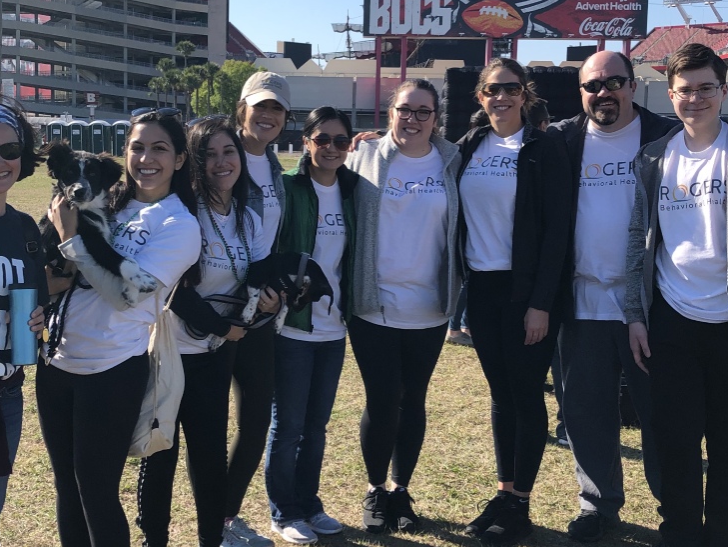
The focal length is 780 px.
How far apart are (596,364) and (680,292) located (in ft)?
2.00

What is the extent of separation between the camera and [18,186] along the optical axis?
74.4 feet

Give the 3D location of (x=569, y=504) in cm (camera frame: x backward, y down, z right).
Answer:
(-435, 126, 112)

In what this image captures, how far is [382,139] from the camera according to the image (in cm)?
404

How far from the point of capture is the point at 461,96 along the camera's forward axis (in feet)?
31.1

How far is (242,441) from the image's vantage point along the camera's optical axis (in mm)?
3547

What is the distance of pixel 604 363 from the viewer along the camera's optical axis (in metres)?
3.93

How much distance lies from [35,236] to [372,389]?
1.85 m

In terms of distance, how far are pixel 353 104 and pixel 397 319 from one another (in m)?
70.3

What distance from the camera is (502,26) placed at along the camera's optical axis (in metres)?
42.4

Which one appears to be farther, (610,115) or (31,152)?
(610,115)

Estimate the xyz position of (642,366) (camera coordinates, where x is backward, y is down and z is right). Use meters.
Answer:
(-3.70, 0.43, 1.28)

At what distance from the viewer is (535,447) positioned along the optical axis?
3.89m

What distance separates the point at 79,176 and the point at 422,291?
1.81 m

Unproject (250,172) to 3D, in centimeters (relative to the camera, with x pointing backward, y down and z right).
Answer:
(-369, -48, -54)

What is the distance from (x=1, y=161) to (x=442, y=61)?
255 feet

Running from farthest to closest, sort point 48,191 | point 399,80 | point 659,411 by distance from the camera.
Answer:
point 399,80 → point 48,191 → point 659,411

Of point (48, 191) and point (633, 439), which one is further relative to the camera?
point (48, 191)

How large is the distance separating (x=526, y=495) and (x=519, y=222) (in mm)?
1365

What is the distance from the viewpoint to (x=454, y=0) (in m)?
41.9

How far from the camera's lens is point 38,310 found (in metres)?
2.50

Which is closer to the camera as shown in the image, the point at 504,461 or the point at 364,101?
the point at 504,461

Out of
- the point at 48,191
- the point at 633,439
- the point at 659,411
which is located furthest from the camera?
the point at 48,191
